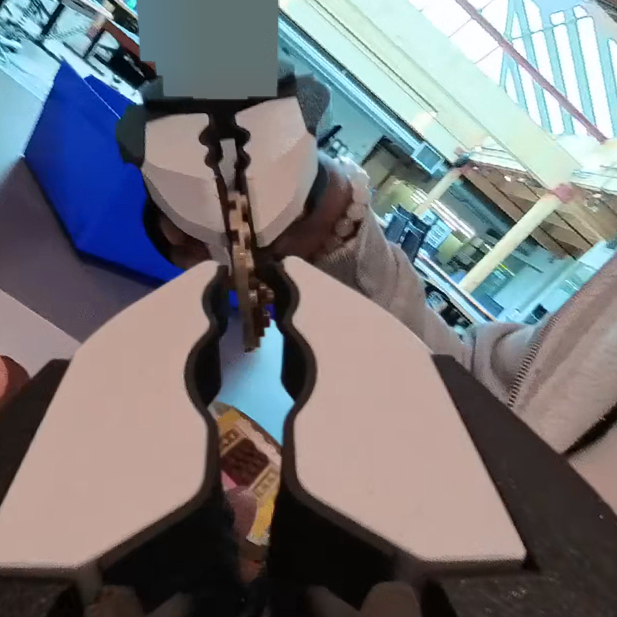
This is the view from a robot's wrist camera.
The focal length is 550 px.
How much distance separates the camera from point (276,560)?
8.8 inches.
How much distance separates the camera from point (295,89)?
9.3 inches.
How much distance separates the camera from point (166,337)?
3.9 inches.
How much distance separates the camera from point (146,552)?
2.5 inches.
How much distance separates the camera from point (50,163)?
18.6 inches.
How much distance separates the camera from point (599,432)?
11.7 inches.
